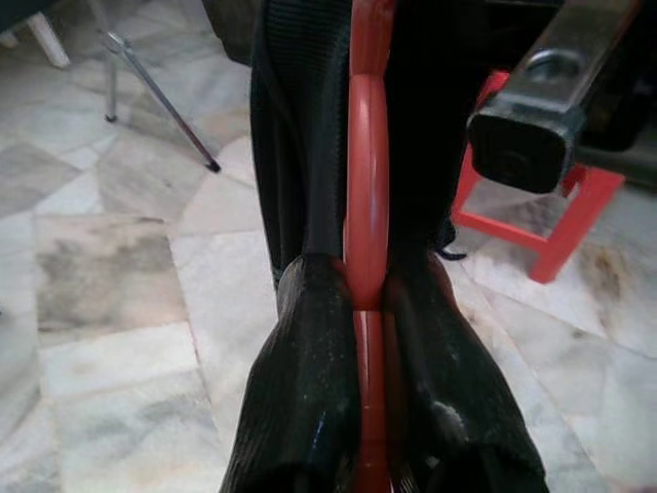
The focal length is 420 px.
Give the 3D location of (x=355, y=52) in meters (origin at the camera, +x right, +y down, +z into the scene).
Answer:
(0.005, -0.042, 0.090)

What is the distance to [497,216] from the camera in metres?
1.107

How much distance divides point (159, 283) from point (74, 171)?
0.456 meters

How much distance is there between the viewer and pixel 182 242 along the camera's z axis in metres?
1.004

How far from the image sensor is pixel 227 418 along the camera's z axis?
31.51 inches

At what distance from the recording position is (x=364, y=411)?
0.229 ft

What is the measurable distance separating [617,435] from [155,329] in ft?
3.178

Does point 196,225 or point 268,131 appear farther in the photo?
point 196,225

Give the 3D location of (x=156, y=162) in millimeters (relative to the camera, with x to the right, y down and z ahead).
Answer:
(-482, -230, 1139)

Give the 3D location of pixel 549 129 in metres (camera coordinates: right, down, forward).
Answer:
(0.036, -0.019, 0.068)

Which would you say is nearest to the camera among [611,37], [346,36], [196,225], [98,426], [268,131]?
[611,37]

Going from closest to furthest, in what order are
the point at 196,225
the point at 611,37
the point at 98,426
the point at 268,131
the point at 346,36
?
the point at 611,37 < the point at 346,36 < the point at 268,131 < the point at 98,426 < the point at 196,225

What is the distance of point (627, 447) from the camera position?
0.804 metres

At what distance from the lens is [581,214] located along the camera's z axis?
84.8cm

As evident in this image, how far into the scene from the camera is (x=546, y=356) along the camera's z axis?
35.73 inches

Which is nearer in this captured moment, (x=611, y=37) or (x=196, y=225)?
(x=611, y=37)

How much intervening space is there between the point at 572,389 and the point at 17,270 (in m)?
1.265

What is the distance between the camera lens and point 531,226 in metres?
1.093

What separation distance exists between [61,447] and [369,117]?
942 mm

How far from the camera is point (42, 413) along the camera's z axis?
0.800 m

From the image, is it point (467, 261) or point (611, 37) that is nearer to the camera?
point (611, 37)

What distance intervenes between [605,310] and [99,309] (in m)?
1.162
